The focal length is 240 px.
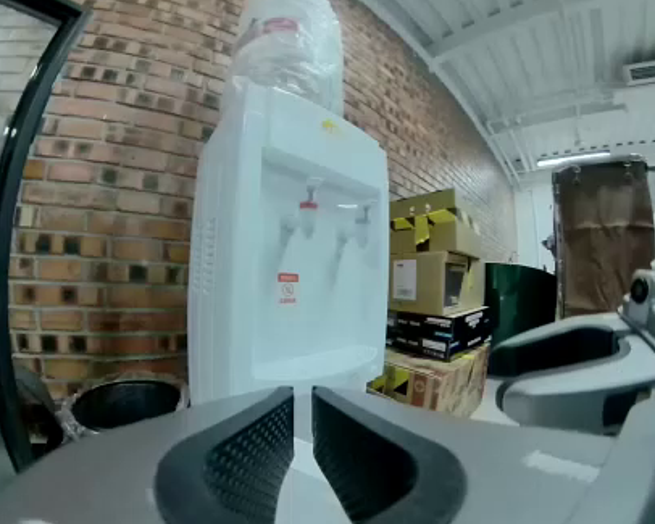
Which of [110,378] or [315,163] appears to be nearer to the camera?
[315,163]

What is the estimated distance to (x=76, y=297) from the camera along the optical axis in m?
0.39

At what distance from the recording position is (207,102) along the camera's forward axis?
23.98 inches

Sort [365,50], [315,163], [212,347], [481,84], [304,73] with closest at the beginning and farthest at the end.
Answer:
1. [212,347]
2. [315,163]
3. [304,73]
4. [365,50]
5. [481,84]

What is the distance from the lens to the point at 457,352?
838 millimetres

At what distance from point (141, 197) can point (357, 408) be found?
673mm

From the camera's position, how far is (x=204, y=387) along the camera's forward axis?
328 mm

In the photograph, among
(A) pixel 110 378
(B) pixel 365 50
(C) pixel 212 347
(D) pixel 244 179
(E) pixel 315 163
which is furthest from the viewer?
(B) pixel 365 50

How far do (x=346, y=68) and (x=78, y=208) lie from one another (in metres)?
1.27

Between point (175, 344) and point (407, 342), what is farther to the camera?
point (407, 342)

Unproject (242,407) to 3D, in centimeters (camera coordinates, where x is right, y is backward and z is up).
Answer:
(-3.2, -8.1, -5.6)

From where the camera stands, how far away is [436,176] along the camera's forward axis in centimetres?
160.4

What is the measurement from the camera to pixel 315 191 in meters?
0.31

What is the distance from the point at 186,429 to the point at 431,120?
2.11m

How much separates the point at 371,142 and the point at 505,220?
3.90m

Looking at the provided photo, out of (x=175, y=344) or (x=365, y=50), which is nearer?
(x=175, y=344)

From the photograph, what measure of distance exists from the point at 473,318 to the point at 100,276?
125.3 cm

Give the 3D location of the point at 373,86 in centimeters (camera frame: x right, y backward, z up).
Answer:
(27.1, -118.0, 96.7)

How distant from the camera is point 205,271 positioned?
13.65 inches

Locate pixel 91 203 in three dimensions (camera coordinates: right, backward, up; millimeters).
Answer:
(-558, -418, 146)

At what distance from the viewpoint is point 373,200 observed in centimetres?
44.3

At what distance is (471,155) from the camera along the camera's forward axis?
227.1cm

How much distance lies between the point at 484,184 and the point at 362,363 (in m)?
2.96
